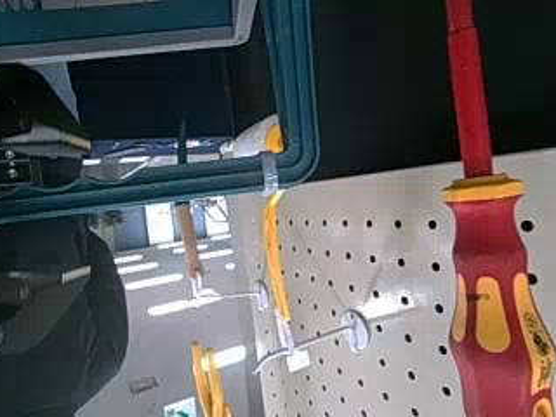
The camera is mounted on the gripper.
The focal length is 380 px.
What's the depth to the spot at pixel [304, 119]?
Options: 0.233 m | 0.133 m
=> 0.133 m
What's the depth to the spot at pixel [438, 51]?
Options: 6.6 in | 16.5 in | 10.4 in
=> 10.4 in
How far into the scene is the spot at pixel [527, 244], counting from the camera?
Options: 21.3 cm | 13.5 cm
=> 21.3 cm
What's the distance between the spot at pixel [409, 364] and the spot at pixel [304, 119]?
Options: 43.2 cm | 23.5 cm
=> 23.5 cm
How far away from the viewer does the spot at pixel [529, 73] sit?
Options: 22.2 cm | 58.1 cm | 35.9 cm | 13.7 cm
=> 22.2 cm
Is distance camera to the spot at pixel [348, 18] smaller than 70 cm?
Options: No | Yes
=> Yes
